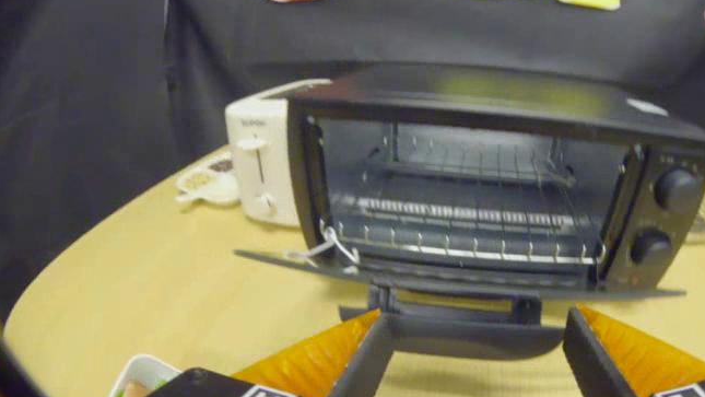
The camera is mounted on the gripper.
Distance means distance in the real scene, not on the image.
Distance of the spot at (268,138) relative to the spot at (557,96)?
0.291 m

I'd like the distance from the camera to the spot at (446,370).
0.230 m

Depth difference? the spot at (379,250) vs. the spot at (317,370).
0.211 m

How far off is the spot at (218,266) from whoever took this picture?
0.369 m

